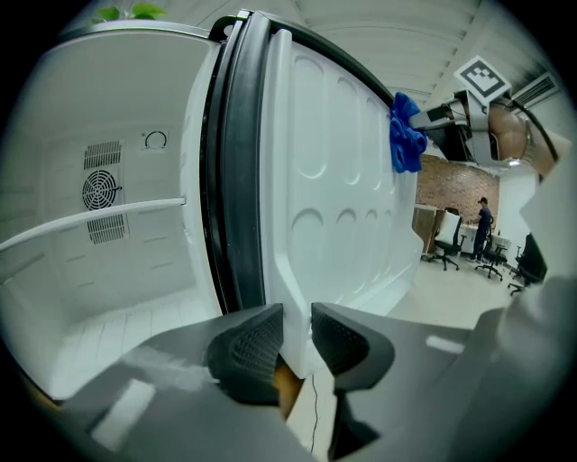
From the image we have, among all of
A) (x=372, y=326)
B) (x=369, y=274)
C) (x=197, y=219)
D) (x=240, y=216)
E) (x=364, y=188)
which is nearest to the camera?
(x=372, y=326)

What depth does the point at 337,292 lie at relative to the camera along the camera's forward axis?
18.9cm

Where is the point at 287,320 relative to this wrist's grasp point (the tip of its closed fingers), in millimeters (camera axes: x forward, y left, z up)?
(1, 14, -24)

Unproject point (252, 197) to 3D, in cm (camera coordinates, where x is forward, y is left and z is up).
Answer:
(9.1, 2.9, 2.7)

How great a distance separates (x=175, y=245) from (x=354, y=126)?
39.8 centimetres

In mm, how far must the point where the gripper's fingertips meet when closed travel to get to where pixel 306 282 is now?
49

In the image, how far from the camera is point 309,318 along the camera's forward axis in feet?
0.336

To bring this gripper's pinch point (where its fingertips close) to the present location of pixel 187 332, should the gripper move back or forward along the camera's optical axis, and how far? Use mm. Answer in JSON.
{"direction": "back", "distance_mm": 58}

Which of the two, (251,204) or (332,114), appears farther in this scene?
(332,114)

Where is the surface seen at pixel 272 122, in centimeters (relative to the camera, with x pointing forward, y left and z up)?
(7.8, 1.5, 7.8)

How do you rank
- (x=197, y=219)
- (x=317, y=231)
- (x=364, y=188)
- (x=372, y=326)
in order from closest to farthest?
(x=372, y=326) < (x=197, y=219) < (x=317, y=231) < (x=364, y=188)

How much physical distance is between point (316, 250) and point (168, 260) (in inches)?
12.79

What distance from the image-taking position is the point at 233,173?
8.1 cm

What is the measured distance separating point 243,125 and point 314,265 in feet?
0.488

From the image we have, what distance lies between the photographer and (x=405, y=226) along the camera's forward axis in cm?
26.4

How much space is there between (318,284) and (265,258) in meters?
0.092

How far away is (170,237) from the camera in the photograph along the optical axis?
0.240 meters

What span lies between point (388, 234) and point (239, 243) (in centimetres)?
26.3

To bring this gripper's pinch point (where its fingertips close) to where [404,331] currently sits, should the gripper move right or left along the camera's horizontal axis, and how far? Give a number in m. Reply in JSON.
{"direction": "right", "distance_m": 0.049}

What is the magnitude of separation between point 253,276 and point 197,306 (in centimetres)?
24.1

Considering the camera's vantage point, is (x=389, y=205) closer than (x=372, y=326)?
No

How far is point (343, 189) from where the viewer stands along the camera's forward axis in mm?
154

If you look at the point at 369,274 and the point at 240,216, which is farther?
the point at 369,274

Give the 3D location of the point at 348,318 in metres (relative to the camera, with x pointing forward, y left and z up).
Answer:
(0.077, -0.035, -0.054)

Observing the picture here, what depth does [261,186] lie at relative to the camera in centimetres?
9.3

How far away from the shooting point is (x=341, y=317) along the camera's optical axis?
0.080 meters

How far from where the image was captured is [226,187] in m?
0.082
